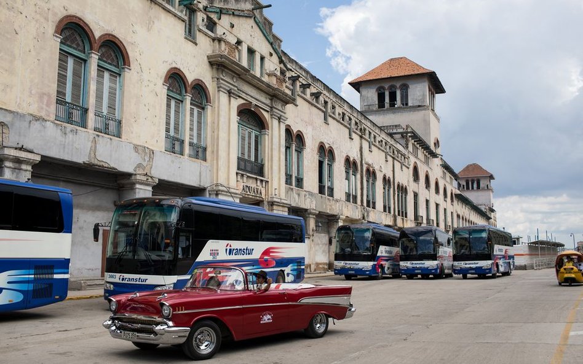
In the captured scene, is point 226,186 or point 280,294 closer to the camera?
point 280,294

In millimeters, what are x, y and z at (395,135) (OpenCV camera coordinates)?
(11847, -5273, 64062)

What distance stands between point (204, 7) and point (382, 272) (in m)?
17.8

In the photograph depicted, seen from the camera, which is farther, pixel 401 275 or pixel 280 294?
pixel 401 275

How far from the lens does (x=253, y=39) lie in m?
31.0

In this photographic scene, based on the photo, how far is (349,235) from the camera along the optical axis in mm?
31781

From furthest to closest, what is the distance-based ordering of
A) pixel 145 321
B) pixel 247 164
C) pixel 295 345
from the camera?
pixel 247 164
pixel 295 345
pixel 145 321

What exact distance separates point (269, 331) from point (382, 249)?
24.3 m

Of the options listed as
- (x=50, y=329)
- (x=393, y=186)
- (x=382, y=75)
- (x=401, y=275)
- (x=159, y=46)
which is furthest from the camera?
(x=382, y=75)

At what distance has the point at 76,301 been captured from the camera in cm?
1755

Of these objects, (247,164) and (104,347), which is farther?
(247,164)

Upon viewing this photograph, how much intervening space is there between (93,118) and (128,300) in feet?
43.2

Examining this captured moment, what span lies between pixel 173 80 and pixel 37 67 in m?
7.48

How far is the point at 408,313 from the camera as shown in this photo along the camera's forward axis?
1459cm

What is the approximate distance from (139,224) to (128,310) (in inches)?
254

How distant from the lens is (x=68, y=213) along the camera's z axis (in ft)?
45.9

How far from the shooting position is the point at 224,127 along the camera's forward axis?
27.1 meters

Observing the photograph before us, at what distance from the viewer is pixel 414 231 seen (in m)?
33.4

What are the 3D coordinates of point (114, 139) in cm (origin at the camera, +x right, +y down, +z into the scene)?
(-662, -159, 2098)

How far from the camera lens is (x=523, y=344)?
374 inches

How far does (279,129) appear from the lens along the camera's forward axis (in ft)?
108

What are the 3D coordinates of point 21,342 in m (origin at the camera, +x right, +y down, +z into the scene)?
(-4.94, 2.93, 10.24)

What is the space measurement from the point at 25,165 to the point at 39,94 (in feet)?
8.11
